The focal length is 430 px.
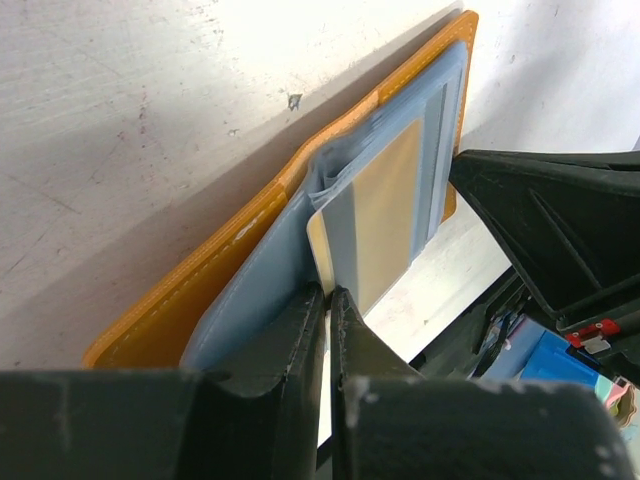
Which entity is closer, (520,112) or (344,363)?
(344,363)

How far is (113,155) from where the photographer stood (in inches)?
3.71

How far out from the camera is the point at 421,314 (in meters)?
0.28

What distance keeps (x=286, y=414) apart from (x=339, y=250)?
7.7cm

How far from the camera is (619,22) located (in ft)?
0.91

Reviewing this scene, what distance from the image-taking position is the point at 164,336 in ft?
0.35

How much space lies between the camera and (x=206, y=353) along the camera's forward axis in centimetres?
9.6

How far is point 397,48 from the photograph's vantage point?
0.14m

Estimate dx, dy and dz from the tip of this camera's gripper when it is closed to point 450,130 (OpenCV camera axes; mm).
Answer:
(48, -61, 17)

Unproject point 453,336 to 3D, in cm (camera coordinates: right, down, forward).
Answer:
(11.8, 8.5, 37.6)

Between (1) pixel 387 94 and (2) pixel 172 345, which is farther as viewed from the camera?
(1) pixel 387 94

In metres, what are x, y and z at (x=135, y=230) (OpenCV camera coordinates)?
(-0.044, -0.002, 0.106)

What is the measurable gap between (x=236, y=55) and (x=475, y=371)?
462 millimetres

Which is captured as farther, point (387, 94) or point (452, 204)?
point (452, 204)

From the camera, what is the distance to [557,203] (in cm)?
16.7

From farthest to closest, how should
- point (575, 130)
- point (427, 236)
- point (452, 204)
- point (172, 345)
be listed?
point (575, 130)
point (452, 204)
point (427, 236)
point (172, 345)

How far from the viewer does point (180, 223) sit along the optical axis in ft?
0.38

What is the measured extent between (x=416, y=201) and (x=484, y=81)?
6.8 centimetres

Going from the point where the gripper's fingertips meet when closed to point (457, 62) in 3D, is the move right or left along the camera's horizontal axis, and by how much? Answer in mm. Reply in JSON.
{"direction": "right", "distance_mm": 45}

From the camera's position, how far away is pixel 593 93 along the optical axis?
1.021 feet

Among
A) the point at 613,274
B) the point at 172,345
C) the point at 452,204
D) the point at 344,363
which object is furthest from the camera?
the point at 452,204

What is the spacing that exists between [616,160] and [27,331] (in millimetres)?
206

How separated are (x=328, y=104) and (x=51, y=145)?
74 mm

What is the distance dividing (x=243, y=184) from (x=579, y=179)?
124 millimetres

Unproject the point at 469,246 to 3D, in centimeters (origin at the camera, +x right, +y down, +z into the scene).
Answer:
(10.0, 0.4, 28.3)

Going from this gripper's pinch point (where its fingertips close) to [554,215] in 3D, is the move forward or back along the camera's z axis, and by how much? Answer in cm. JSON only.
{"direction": "forward", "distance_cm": 2.0}

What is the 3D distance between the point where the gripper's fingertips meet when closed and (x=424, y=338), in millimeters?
187
